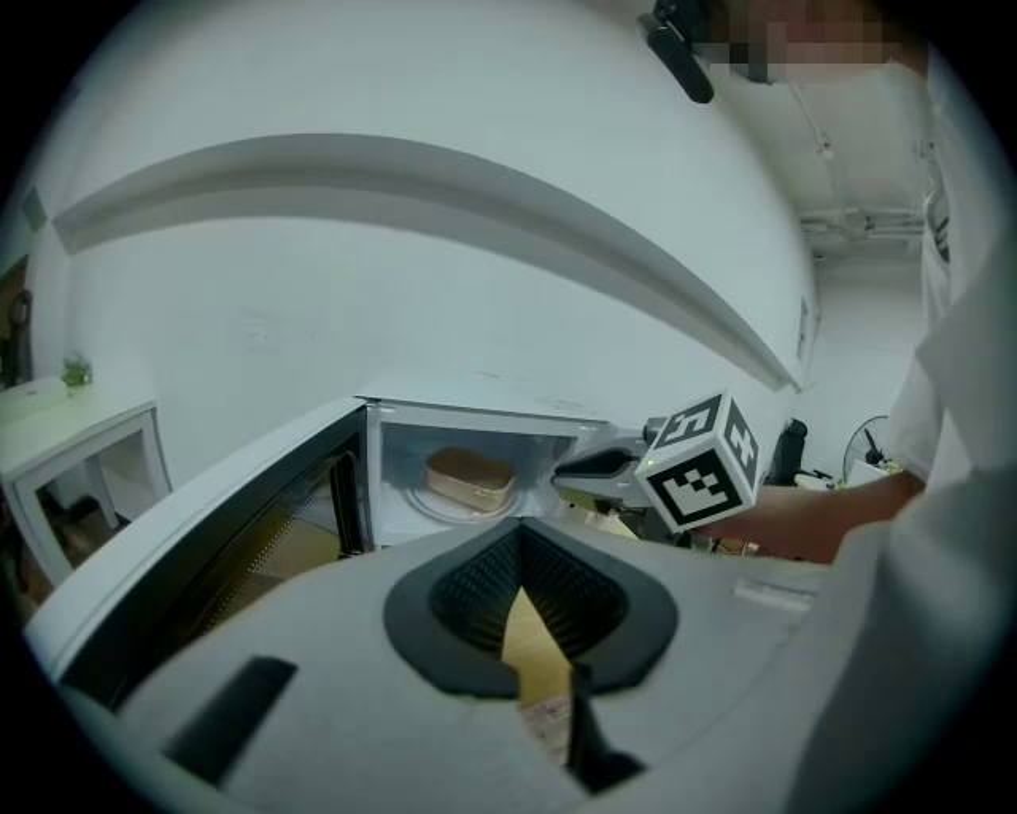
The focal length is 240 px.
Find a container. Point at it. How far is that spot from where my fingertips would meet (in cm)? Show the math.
Where the fingertips would meet: pixel (530, 514), depth ≈ 11.0 cm
Container: pixel (469, 476), depth ≈ 41.6 cm
Ahead = object depth − fingertip depth = 41.6 − 11.0 = 30.6 cm
Right of the fingertips ≈ -8.7 cm
Down from the fingertips ≈ 7.6 cm
Distance = √(ahead² + right² + down²) = √(30.6² + (-8.7)² + 7.6²) = 32.7 cm
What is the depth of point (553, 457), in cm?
42.0
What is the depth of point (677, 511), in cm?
15.0
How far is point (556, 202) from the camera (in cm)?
53.3
